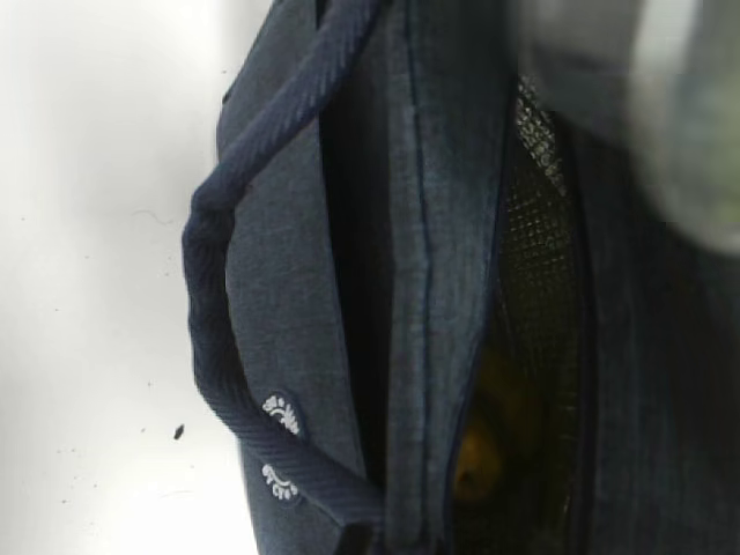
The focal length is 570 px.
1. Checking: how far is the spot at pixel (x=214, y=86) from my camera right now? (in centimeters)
~35.5 cm.
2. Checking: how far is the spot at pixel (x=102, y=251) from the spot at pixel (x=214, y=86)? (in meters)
~0.121 m.
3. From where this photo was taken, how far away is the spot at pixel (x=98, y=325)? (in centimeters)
~31.9 cm.
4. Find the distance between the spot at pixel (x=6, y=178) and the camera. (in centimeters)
~32.7 cm.
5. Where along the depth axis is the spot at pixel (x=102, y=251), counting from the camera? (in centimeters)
~32.7 cm.
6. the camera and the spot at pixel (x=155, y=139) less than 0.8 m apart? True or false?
True.
